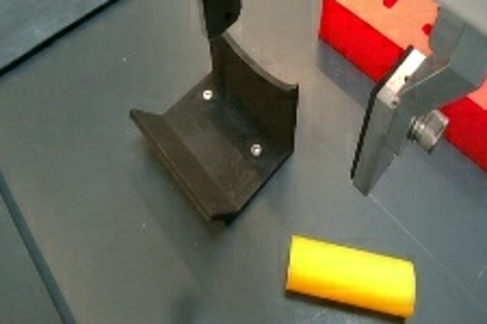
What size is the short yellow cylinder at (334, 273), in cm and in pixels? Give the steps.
Actual span ~ 9.8 cm
Opposite edges: (289, 263), (414, 292)
Span in pixels = sqrt((414 - 289)**2 + (292 - 263)**2) = 128 px
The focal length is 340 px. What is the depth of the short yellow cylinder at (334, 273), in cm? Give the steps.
Depth = focal length * actual span / span in pixels = 340 * 9.8 / 128 = 26.0 cm
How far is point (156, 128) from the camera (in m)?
0.32
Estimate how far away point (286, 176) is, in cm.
33.2
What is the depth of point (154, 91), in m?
0.38
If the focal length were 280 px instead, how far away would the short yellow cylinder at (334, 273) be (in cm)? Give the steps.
Depth = focal length * actual span / span in pixels = 280 * 9.8 / 128 = 21.4 cm
